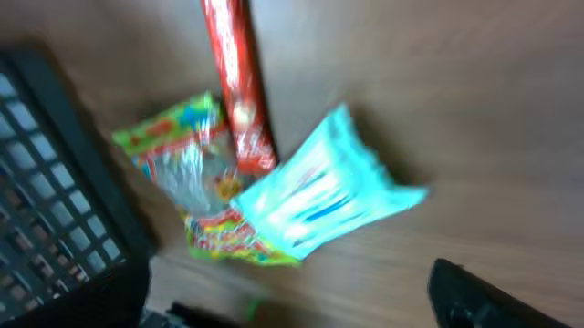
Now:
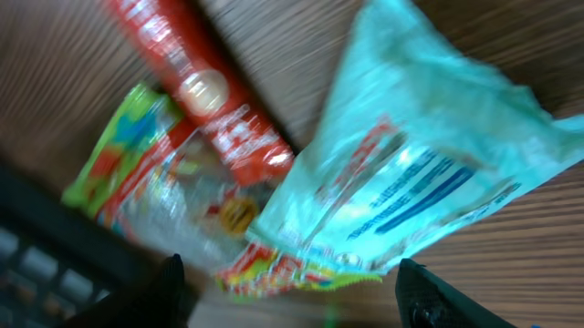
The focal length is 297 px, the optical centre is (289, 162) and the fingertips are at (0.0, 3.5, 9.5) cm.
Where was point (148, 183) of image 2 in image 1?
[187, 149]
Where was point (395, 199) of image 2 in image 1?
[317, 202]
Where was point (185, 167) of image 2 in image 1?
[213, 148]
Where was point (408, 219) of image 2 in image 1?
[322, 216]
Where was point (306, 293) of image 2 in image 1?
[245, 266]
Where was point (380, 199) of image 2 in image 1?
[311, 199]
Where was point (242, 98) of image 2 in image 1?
[260, 123]
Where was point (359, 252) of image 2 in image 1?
[292, 231]
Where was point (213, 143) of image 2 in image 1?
[236, 142]
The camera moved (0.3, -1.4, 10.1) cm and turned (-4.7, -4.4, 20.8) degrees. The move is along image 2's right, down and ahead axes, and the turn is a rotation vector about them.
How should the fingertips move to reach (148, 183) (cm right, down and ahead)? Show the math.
Match in image 1: (187, 149)
Lens distortion: small
Corrected for the turn = (187, 149) rotated by (4.7, 4.4, -20.8) degrees = (209, 158)
Parallax in x = 209 − 148 = 61 px
Pixels from centre = 209 − 289 = -80 px
Depth = (focal length × move right − pixels from centre × move ahead) ÷ parallax = (297 × 0.3 − (-80) × 10.1) ÷ 61 = (89.1 − (-808)) ÷ 61 = 897.1 ÷ 61 = 14.7 cm
Right of the camera = (x − centre x) × depth ÷ focal length = (148 − 289) × 14.7 ÷ 297 = -7.0 cm
Down from the camera = (y − centre y) × depth ÷ focal length = (183 − 162) × 14.7 ÷ 297 = 1.0 cm
Offset = (right, down, depth) − fingertips = (-7.0, 1.0, 14.7) − (0.0, 3.5, 9.5) = (-7.0, -2.5, 5.2) cm
Between the fingers? no
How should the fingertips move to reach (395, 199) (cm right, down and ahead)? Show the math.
Match in image 1: (317, 202)
Lens distortion: small
Corrected for the turn = (317, 202) rotated by (4.7, 4.4, -20.8) degrees = (348, 162)
Parallax in x = 348 − 395 = -47 px
Pixels from centre = 348 − 289 = 59 px
Depth = (focal length × move right − pixels from centre × move ahead) ÷ parallax = (297 × 0.3 − 59 × 10.1) ÷ (-47) = (89.1 − 595.9) ÷ (-47) = -506.8 ÷ (-47) = 10.8 cm
Right of the camera = (x − centre x) × depth ÷ focal length = (395 − 289) × 10.8 ÷ 297 = 3.9 cm
Down from the camera = (y − centre y) × depth ÷ focal length = (199 − 162) × 10.8 ÷ 297 = 1.3 cm
Offset = (right, down, depth) − fingertips = (3.9, 1.3, 10.8) − (0.0, 3.5, 9.5) = (3.9, -2.2, 1.3) cm
Between the fingers? no
